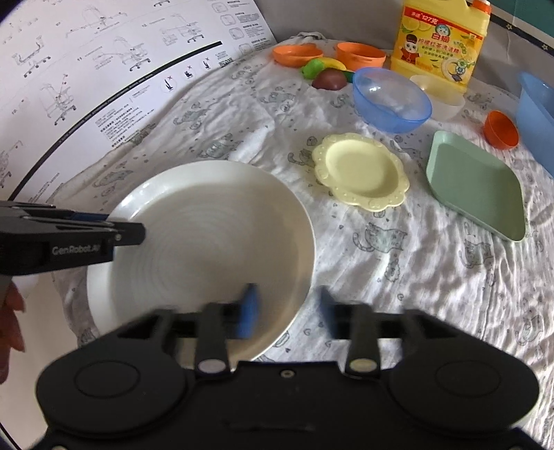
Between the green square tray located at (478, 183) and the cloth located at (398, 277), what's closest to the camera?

That would be the cloth.

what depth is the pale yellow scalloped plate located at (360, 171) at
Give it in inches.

It's roughly 9.6 in from the lens.

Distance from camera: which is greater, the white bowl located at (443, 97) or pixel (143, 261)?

Farther: the white bowl located at (443, 97)

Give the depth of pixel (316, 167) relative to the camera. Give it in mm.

Roughly 233 mm.

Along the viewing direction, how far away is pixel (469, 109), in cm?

34.0 cm.

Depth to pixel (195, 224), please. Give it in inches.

Looks like 8.4 in.

